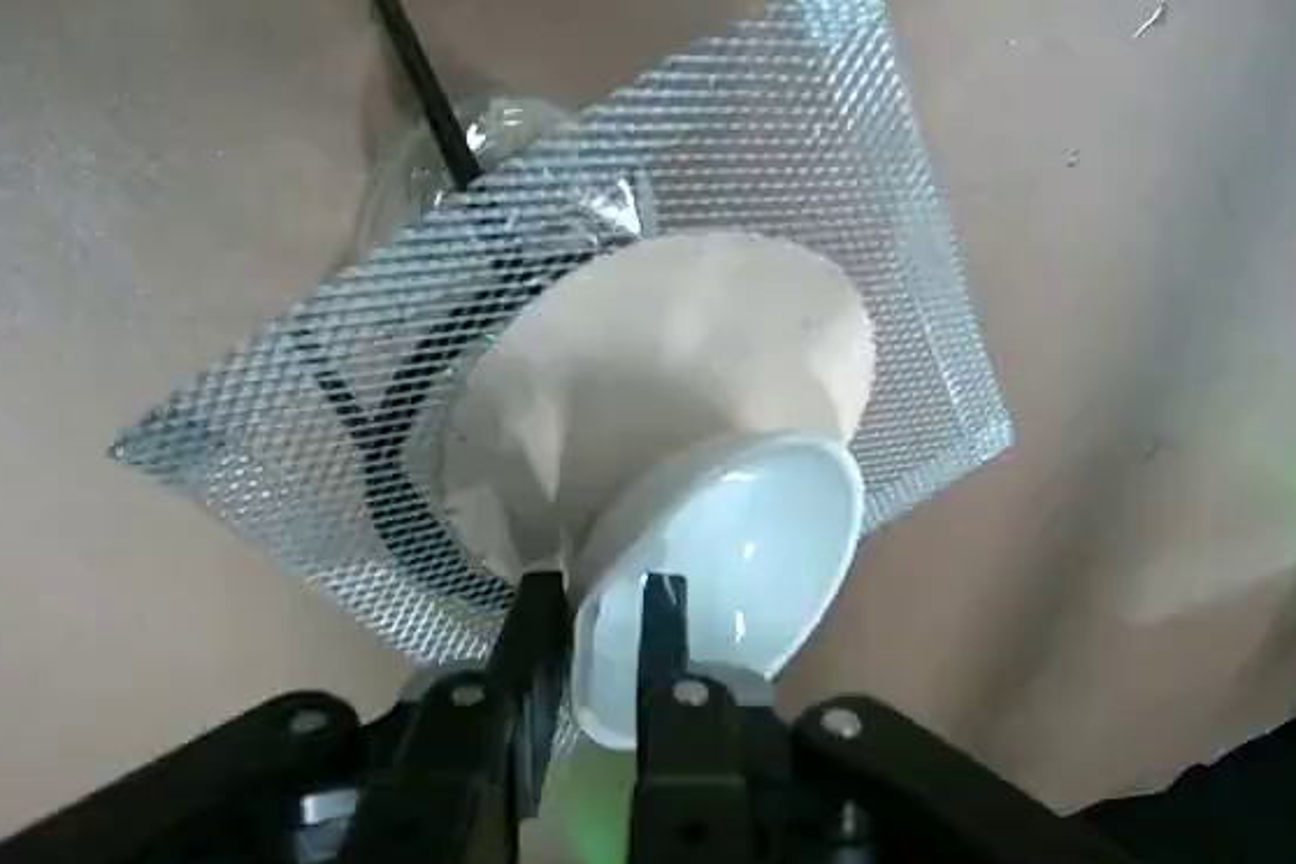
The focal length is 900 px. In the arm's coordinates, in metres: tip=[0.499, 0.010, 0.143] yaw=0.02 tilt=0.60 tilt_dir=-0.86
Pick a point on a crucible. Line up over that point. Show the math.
Crucible: pixel (746, 544)
Going straight down, the gripper lands at: (609, 620)
Gap right in the image: about 0.027 m
Gap up in the image: about 0.006 m
Image right, in the arm's axes = (cos(yaw), sin(yaw)) = (cos(0.02), sin(0.02)) = (1.000, 0.020)
Image up, in the arm's axes = (-sin(yaw), cos(yaw)) = (-0.020, 1.000)
Move = gap right * image right + gap up * image up = 0.027 * (1.000, 0.020) + 0.006 * (-0.020, 1.000) = (0.027, 0.007) m
New position = tip + move = (0.499, 0.010) + (0.027, 0.007) = (0.526, 0.017) m
Length of the move = sqrt(0.027^2 + 0.007^2) = 0.028 m
Lined up already (within 0.02 m)? 0.028 >= 0.02, so no
